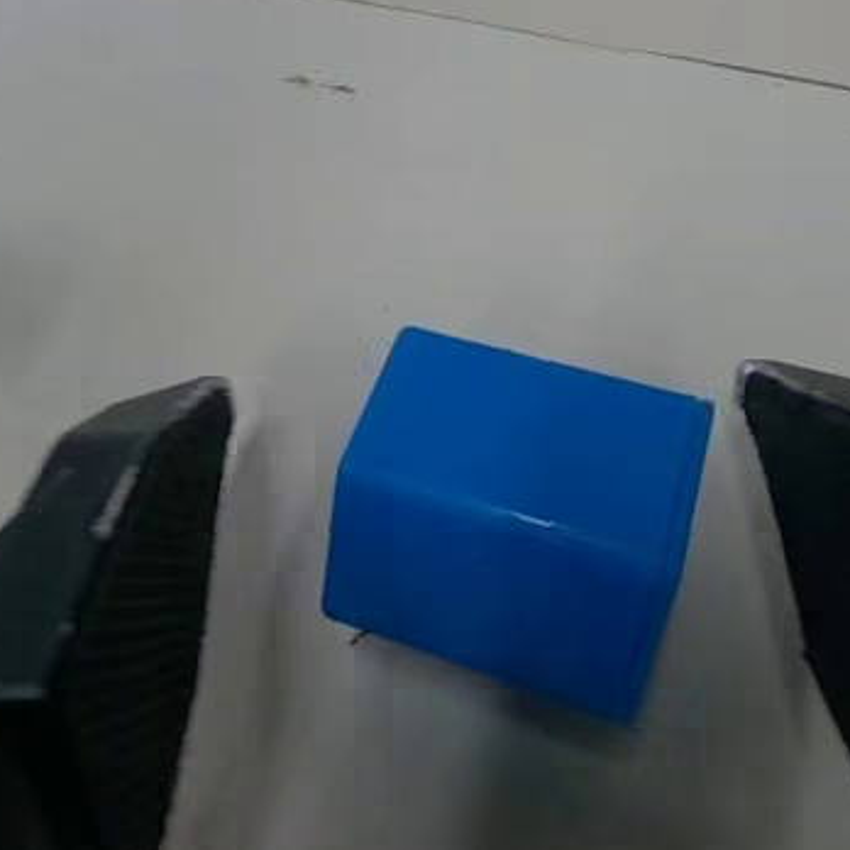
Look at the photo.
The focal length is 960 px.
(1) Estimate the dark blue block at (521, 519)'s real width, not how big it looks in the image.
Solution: Approx. 3.0 cm
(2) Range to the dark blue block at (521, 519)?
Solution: Approx. 8.0 cm
